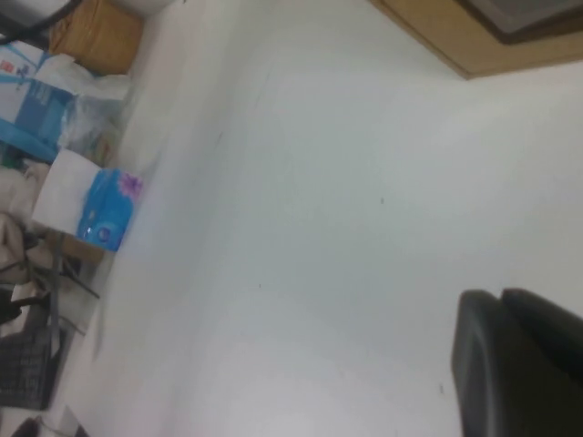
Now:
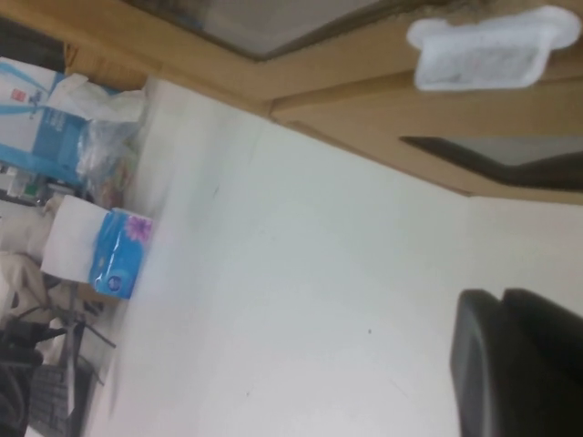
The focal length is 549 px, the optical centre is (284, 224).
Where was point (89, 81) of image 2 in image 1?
[76, 62]
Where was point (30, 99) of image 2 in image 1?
[18, 71]
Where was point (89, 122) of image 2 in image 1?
[76, 96]
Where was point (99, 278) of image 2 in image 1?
[89, 229]
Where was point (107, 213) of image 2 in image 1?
[99, 170]
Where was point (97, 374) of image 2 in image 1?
[75, 327]
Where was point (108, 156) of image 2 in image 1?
[92, 130]
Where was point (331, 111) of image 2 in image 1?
out of view
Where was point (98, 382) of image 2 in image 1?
[78, 334]
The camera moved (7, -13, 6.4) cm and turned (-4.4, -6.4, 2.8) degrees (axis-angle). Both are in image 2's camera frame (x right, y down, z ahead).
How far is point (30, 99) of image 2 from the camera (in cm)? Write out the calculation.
In image 1: (18, 71)
Lens distortion: small
With the camera's turn undone = (18, 71) rotated by (4.4, 6.4, -2.8) degrees = (77, 44)
Shift in y = 44 - 99 = -55 px
Pixels from centre = 44 - 224 = -180 px
Depth = (focal length * move down - pixels from centre * move ahead) / shift = (549 * (-13) - (-180) * 6.4) / (-55) = (-7137 - (-1152)) / (-55) = -5985 / (-55) = 108.8 cm
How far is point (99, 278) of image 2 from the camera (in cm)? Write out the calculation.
In image 1: (89, 229)
Lens distortion: small
With the camera's turn undone = (89, 229) rotated by (4.4, 6.4, -2.8) degrees = (155, 195)
Shift in y = 195 - 278 = -83 px
Pixels from centre = 195 - 224 = -29 px
Depth = (focal length * move down - pixels from centre * move ahead) / shift = (549 * (-13) - (-29) * 6.4) / (-83) = (-7137 - (-185.6)) / (-83) = -6951.4 / (-83) = 83.8 cm
